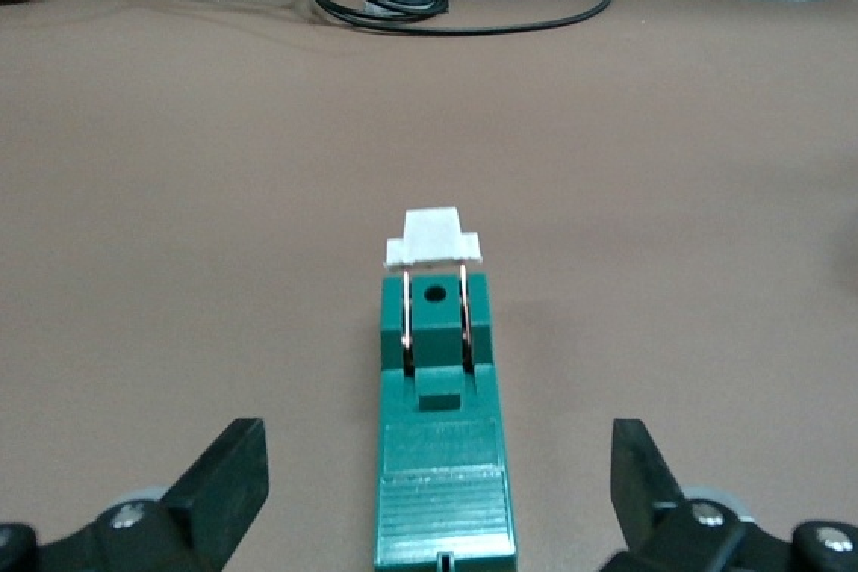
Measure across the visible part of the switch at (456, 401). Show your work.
True size ≈ 4.2 cm
Edges: (380, 401), (500, 401)
Size in pixels = 500 − 380 = 120 px
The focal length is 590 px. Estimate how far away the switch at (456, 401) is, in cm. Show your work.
Distance from the camera = focal length × true size / size in pixels = 590 × 4.2 / 120 = 20.6 cm
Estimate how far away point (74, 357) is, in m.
0.253
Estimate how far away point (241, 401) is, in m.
0.240
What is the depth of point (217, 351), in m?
0.257
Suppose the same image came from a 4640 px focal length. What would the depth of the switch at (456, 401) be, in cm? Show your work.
Distance from the camera = focal length × true size / size in pixels = 4640 × 4.2 / 120 = 162.4 cm
